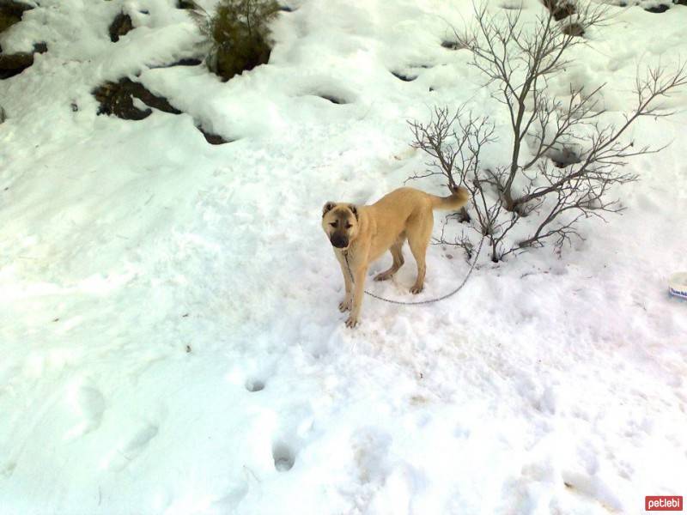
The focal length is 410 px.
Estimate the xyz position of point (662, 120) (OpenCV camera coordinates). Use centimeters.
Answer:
(434, -186, 560)

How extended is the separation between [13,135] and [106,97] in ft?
5.49

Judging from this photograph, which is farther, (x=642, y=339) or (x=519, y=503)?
(x=642, y=339)

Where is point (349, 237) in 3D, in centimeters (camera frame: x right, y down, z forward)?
(6, -18, 360)

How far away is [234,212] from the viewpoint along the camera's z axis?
17.6 feet

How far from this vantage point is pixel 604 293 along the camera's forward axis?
4164mm

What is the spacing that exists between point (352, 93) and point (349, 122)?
0.71 metres

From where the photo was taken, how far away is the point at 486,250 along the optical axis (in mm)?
4918

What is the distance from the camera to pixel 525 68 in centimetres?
675

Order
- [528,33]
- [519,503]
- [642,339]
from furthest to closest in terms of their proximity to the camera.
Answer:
[528,33] → [642,339] → [519,503]

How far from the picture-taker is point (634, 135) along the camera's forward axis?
5484 millimetres

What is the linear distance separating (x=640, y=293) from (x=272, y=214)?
163 inches

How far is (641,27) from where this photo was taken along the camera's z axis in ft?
23.4

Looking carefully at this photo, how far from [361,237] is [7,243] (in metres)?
4.74

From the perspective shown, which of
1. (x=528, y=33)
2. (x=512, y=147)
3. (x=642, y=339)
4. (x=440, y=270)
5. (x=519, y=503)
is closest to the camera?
(x=519, y=503)

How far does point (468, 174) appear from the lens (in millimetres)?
5656

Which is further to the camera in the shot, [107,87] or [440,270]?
[107,87]

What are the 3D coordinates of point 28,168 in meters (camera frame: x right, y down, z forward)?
(-5.10, -1.44, 6.68)

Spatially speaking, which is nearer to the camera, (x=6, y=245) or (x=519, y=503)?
(x=519, y=503)

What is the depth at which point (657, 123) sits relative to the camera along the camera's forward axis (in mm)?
5547

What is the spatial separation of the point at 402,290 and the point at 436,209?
0.98 metres

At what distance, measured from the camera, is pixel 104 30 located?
8664 mm

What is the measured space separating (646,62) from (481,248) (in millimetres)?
4530
